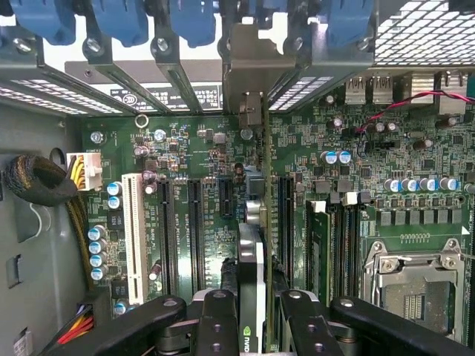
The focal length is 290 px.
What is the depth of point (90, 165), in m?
0.178
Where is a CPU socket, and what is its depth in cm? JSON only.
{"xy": [415, 282], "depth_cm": 21.0}
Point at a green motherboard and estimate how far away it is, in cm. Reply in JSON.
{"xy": [185, 147], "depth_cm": 19.8}
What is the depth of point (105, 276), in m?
0.200
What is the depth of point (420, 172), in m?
0.206
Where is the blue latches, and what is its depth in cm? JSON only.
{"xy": [189, 18], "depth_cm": 7.6}
